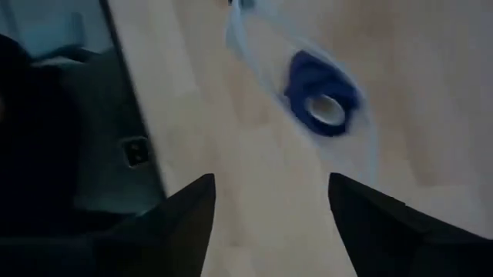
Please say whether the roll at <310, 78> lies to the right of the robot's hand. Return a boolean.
true
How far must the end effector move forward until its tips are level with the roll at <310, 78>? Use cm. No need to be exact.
6 cm
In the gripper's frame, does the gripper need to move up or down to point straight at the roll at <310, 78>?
up
